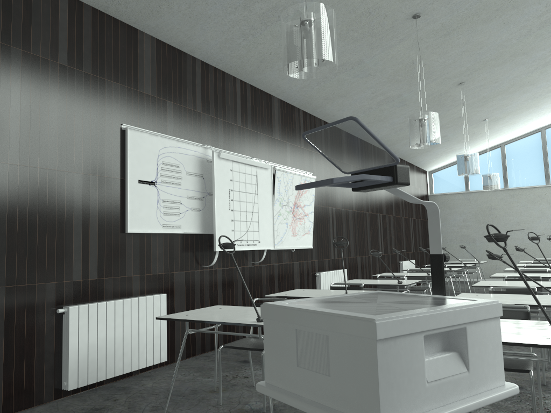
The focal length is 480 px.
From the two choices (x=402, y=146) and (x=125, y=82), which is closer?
(x=125, y=82)

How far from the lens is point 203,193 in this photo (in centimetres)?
519

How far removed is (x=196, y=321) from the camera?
3087 mm

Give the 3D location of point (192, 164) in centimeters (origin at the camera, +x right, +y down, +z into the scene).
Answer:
(-88, -44, 509)

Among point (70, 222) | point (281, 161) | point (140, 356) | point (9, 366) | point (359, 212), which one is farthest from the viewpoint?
point (359, 212)

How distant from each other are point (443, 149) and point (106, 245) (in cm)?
1027

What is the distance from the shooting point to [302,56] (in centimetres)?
294

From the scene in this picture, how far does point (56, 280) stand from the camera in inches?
145

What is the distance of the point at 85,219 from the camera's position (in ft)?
12.9

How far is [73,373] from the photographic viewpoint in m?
3.67

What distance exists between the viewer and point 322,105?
7.57 meters

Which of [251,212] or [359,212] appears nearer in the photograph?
[251,212]

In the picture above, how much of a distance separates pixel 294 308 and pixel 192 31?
4.20 m

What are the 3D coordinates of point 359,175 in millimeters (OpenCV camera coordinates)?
(248, -92, 1414)

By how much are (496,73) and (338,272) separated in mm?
4456

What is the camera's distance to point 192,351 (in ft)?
16.2

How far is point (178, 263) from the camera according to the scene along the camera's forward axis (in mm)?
4832

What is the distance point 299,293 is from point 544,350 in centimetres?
217

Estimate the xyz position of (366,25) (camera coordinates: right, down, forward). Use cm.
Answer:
(109, -218, 575)

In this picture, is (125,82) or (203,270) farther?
(203,270)

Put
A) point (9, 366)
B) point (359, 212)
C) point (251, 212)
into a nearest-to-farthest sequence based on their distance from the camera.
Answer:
point (9, 366) → point (251, 212) → point (359, 212)

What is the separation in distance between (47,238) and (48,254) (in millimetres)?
123

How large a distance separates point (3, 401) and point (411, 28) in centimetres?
583
